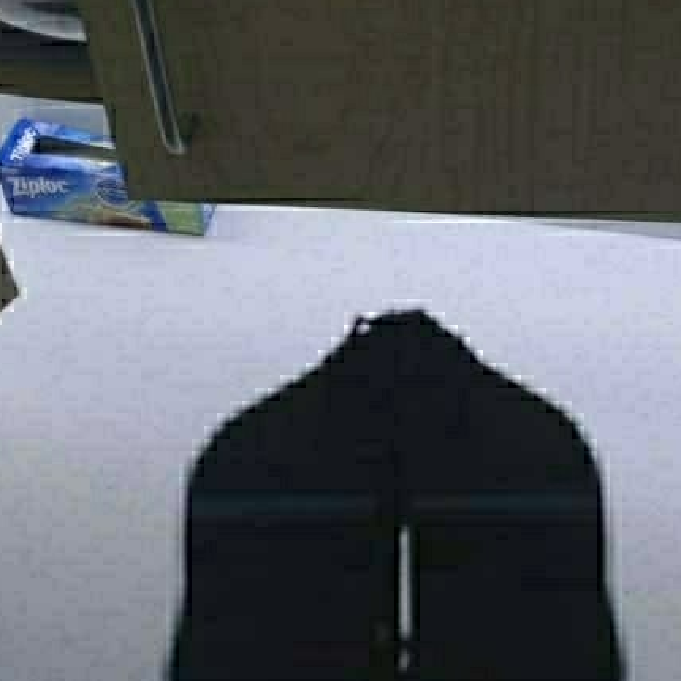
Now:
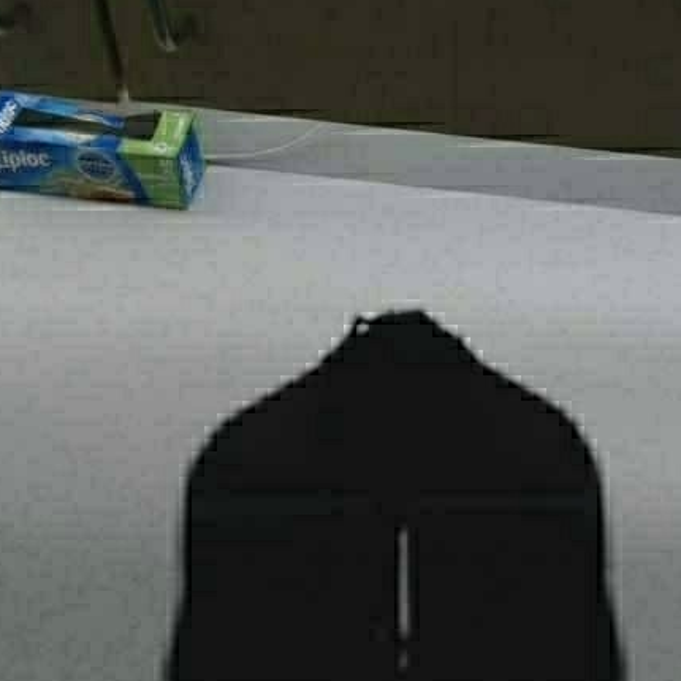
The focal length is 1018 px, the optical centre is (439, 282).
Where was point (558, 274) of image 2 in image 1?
[570, 299]
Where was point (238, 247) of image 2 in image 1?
[252, 273]
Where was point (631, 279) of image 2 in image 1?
[643, 304]
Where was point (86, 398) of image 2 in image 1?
[101, 422]
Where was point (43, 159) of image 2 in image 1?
[62, 185]
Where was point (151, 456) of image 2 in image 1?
[165, 481]
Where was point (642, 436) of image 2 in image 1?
[655, 461]
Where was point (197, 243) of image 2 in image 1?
[211, 268]
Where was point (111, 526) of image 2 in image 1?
[125, 551]
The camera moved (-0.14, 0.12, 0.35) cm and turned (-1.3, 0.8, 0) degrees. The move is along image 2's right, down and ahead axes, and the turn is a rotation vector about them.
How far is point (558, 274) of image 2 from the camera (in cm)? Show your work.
Match in image 1: (570, 299)
Lens distortion: small
Without the rotation = (570, 299) rotated by (1.3, -0.8, 0) degrees = (556, 276)
Parallax in x = 556 - 558 = -2 px, too small to triangulate
Depth ≈ 81.2 cm
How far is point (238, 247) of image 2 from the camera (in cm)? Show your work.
Match in image 1: (252, 273)
Lens distortion: small
Without the rotation = (252, 273) rotated by (1.3, -0.8, 0) degrees = (237, 250)
Parallax in y = 250 - 247 = 3 px, too small to triangulate
Depth ≈ 82.8 cm
